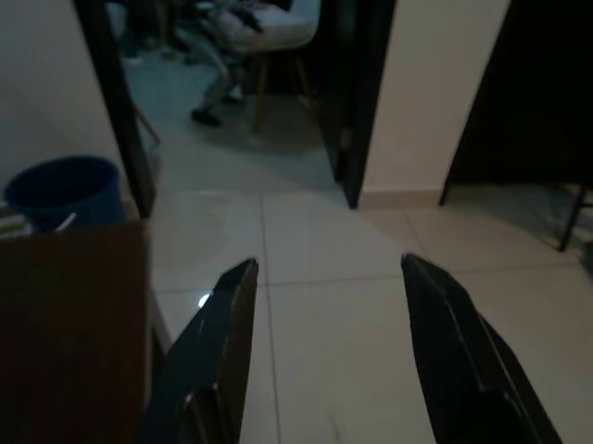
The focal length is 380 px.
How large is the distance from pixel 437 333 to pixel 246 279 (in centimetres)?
4.7

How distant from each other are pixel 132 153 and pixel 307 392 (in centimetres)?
83.3

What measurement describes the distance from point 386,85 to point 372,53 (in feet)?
0.334

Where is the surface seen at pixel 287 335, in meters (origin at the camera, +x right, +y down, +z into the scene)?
(-0.033, 0.290, 0.962)

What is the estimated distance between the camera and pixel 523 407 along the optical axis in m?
0.062

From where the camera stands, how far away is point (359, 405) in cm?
84.8

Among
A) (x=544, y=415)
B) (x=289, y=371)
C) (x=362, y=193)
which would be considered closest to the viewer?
(x=544, y=415)

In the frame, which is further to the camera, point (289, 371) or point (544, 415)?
point (289, 371)

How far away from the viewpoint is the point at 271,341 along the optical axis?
946 mm

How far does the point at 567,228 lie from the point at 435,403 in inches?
57.95

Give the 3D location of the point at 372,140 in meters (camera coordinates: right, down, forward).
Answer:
(0.225, -0.255, 1.208)

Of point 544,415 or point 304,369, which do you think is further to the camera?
point 304,369

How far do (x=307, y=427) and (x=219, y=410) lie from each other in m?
0.854

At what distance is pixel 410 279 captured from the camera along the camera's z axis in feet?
0.340

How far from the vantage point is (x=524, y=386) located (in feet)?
0.222

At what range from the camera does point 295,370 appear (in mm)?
897

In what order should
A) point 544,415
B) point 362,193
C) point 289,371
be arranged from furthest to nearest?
1. point 362,193
2. point 289,371
3. point 544,415

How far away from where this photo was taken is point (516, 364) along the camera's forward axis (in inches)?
2.86

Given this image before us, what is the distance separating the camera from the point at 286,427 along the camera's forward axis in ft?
2.660

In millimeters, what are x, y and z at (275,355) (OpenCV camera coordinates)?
(-61, 327, 921)

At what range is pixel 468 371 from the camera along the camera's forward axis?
0.231 ft

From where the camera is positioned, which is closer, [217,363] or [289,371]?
[217,363]
